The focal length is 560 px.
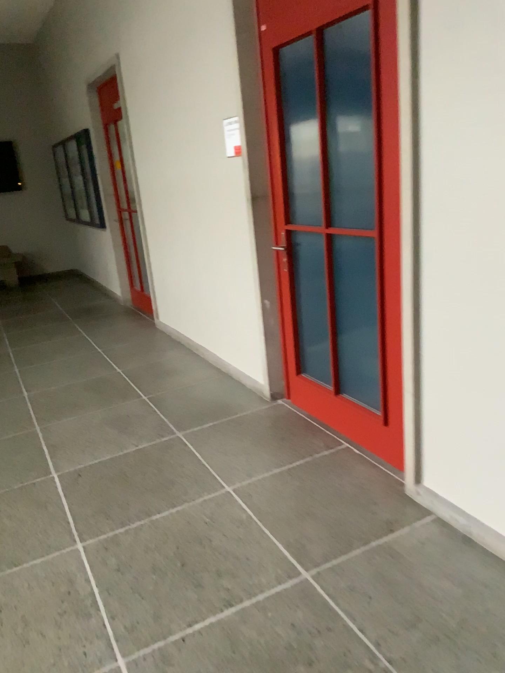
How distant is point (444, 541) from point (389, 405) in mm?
634

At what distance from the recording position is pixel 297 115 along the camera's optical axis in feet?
13.0

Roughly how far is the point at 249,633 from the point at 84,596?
645 millimetres

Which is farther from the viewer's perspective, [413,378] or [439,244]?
[413,378]

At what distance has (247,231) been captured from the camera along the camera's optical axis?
11.0ft

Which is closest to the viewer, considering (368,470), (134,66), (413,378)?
(413,378)

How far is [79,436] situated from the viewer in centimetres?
329

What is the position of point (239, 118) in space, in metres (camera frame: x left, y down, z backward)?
(0.07, -1.18, -3.12)

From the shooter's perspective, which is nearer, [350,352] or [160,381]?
[350,352]

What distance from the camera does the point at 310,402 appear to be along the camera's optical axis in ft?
10.5

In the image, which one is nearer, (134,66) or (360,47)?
(360,47)

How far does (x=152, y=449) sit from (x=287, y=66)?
2739 millimetres

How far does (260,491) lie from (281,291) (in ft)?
3.98

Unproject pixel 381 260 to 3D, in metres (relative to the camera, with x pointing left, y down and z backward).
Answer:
(-0.56, -0.29, -2.38)

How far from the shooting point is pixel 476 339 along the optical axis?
1943 mm

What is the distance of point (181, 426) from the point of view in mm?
3287

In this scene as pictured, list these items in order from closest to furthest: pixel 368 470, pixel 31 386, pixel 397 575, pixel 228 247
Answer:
pixel 397 575 < pixel 368 470 < pixel 228 247 < pixel 31 386

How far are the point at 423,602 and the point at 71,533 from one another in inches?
57.3

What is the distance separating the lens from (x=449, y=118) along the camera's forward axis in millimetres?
1846

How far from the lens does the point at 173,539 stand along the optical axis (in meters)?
2.29

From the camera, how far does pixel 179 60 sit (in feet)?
12.3

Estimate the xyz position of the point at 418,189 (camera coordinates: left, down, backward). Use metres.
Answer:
(-0.61, -0.51, -2.04)

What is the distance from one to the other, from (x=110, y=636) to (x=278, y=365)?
1.86m
